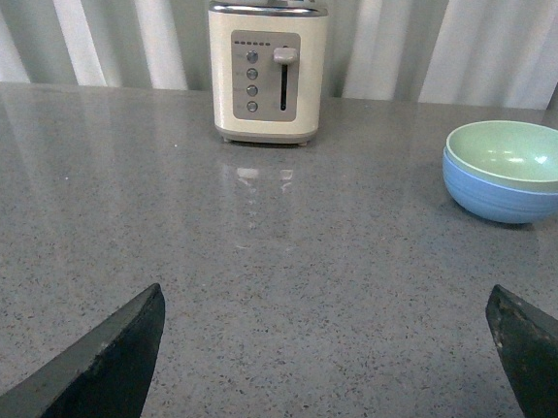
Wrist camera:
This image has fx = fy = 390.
Report the depth value at the surface at (x=286, y=269).
334 mm.
how far away is the surface at (x=420, y=229) from the camera in this shot
393 mm.
Can you tell how far the surface at (x=121, y=277) is from the camera?
320 mm.
Distance between the surface at (x=285, y=211) and the surface at (x=369, y=226) please
89 mm.
Which of the surface at (x=321, y=408) and the surface at (x=352, y=277) is the camera farther from?
The surface at (x=352, y=277).
From the camera, how far is the surface at (x=369, y=226)?
395 mm.
Estimate, in the real 3D scene, the distance from the surface at (x=420, y=229) to the surface at (x=352, y=277).
113 mm.
What is the distance between the surface at (x=121, y=277) and the surface at (x=286, y=269), measured point to point?
137 mm.
